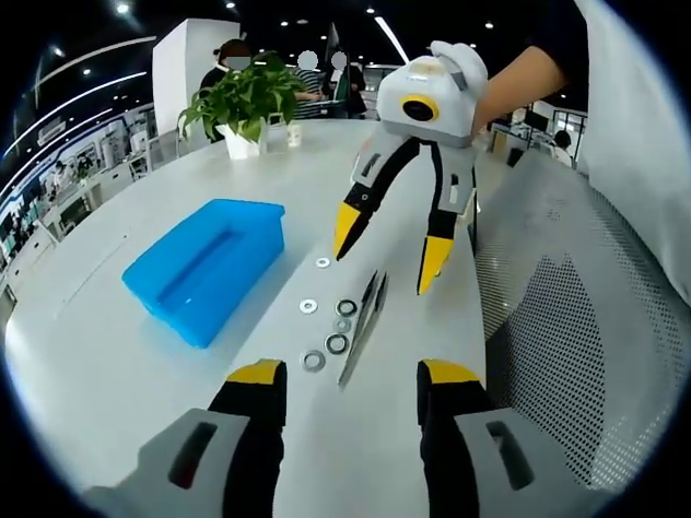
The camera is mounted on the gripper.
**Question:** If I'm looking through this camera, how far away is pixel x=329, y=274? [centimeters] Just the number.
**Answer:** 23.5

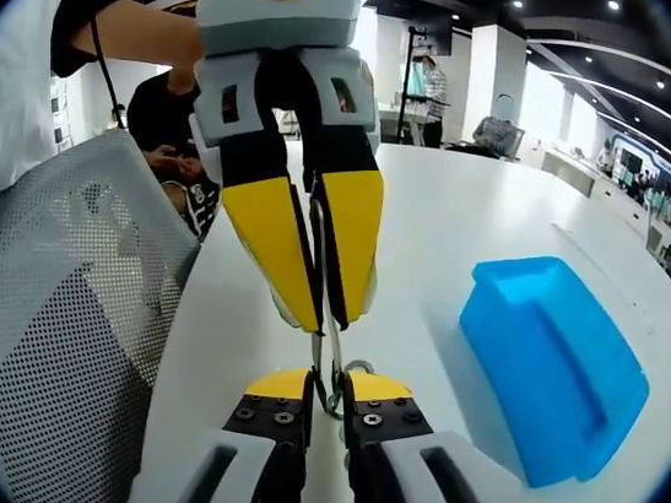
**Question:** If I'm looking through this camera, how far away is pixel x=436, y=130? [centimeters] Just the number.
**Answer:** 221.5

